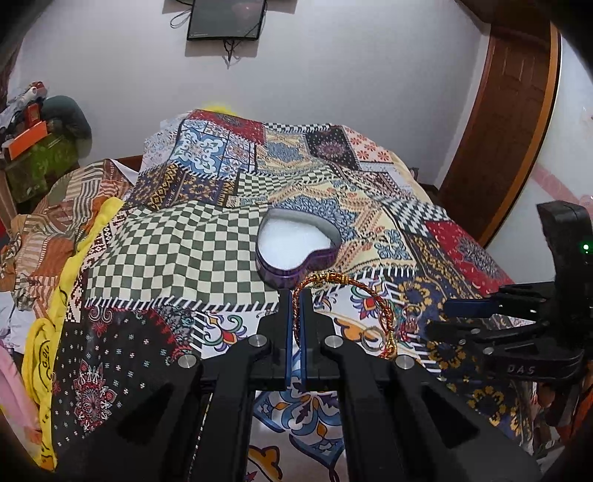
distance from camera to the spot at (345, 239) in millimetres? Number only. 300
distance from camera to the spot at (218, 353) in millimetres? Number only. 172
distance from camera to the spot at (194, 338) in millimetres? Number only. 174
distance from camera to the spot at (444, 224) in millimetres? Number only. 371
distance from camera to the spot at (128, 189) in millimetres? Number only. 653
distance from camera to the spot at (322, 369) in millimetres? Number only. 69
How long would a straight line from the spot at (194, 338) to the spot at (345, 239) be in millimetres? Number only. 218
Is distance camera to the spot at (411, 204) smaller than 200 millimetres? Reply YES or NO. NO
